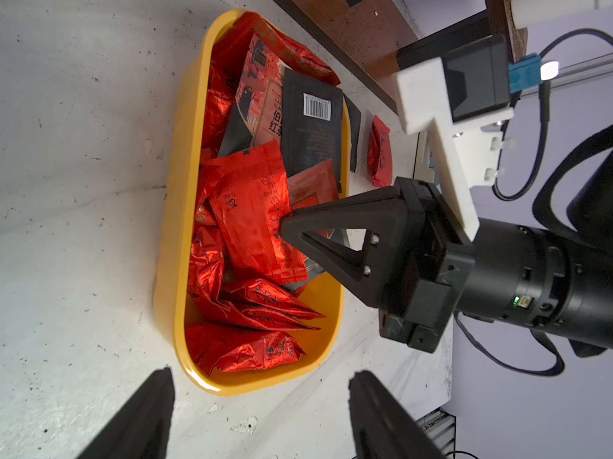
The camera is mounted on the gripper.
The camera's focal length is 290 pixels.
[request] Please report the distance between the fingertips and the red foil sachet located at (231,349).
(A) 6.3 centimeters
(B) 10.3 centimeters
(C) 3.8 centimeters
[reply] (B) 10.3 centimeters
